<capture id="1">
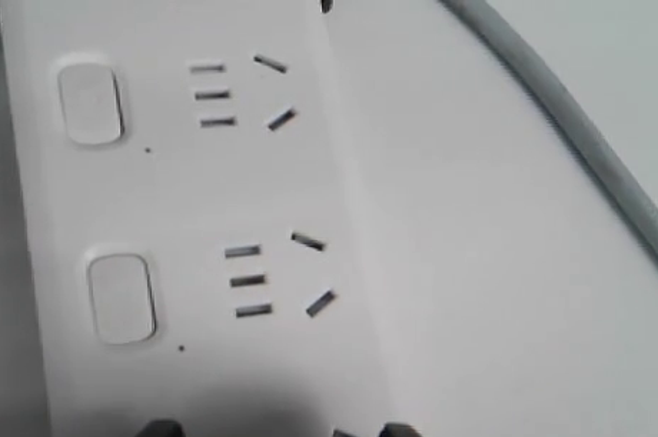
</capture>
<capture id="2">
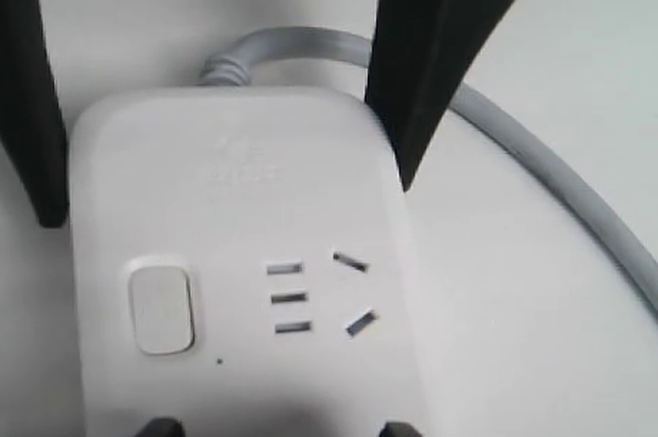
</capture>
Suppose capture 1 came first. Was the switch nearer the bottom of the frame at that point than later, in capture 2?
No.
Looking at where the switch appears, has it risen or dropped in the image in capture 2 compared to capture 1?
Dropped.
